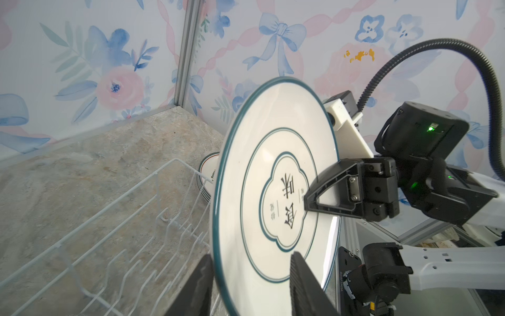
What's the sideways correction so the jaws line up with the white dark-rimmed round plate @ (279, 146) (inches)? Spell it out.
right: one inch

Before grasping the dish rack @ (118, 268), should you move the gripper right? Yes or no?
no

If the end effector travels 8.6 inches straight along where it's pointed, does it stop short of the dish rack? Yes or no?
no

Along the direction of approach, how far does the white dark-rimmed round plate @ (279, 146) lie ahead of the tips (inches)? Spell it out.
three inches

